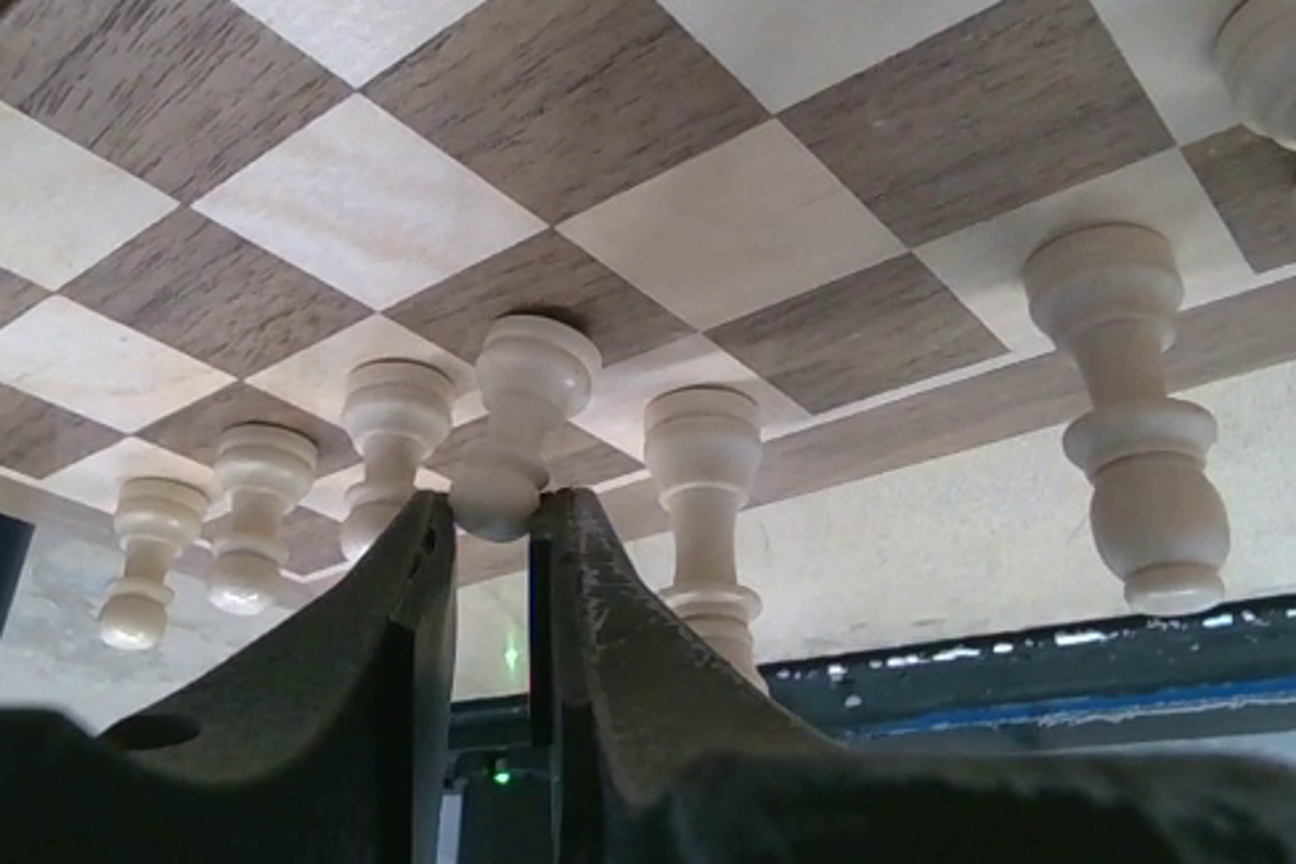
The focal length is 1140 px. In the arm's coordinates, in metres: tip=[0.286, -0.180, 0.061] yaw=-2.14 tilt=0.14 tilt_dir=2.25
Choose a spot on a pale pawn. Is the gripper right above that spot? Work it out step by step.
Pale pawn: at (263, 465)
Spot straight below the gripper: (519, 449)
Gap right in the image ≈ -0.041 m
Gap up in the image ≈ -0.024 m
Image right, in the arm's axes = (cos(yaw), sin(yaw)) = (cos(-2.14), sin(-2.14)) = (-0.539, -0.842)
Image up, in the arm's axes = (-sin(yaw), cos(yaw)) = (0.842, -0.539)
Move = gap right × image right + gap up × image up = -0.041 × (-0.539, -0.842) + (-0.024) × (0.842, -0.539) = (0.002, 0.047) m
Goal = tip + move = (0.286, -0.180) + (0.002, 0.047) = (0.288, -0.133) m
Distance to move = √(0.002² + 0.047²) = 0.047 m
Lined up (within 0.02 m)? 0.047 ≥ 0.02, so no
